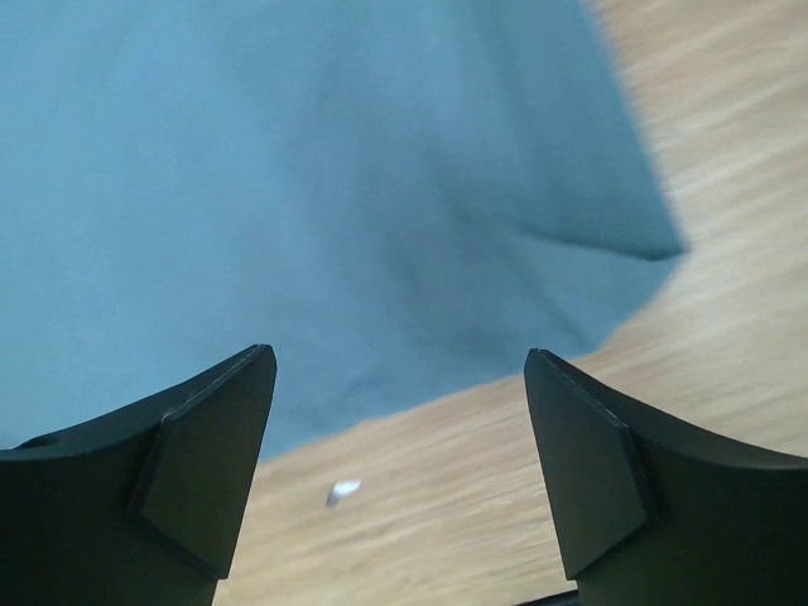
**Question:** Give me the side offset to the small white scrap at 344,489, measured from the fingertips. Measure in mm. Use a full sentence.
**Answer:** Measured left/right from the fingertips, the small white scrap at 344,489 sits 31 mm left.

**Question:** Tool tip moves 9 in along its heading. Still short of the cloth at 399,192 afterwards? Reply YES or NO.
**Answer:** NO

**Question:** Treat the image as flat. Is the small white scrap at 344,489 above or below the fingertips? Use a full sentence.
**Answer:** In the image, the small white scrap at 344,489 is below the fingertips.

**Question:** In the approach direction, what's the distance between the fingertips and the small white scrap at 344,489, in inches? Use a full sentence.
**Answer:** Along where the gripper points, the separation between its tips and the small white scrap at 344,489 is 0.5 in.

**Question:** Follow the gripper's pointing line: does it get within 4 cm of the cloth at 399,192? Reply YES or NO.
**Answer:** YES

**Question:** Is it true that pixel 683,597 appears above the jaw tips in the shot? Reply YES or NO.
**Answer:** NO.

